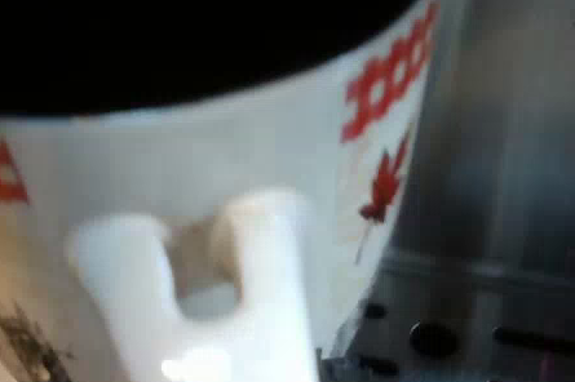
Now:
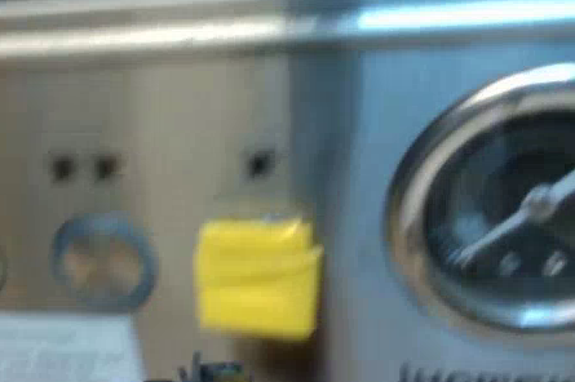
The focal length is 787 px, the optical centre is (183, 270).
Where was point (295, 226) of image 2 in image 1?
out of view
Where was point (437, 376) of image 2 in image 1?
out of view
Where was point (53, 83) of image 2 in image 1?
out of view
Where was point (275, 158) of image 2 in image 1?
out of view
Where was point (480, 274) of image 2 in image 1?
out of view
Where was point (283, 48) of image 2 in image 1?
out of view
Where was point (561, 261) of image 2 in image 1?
out of view
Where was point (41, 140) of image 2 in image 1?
out of view
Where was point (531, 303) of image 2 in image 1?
out of view
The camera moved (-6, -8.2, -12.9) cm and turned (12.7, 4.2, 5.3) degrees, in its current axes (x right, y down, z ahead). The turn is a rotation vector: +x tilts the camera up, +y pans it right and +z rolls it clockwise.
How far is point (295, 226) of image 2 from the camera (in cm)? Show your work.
Match in image 1: out of view, so can't triangulate
Depth: about 12.9 cm
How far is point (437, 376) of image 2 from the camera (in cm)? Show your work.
Match in image 1: out of view, so can't triangulate
Depth: about 13.8 cm
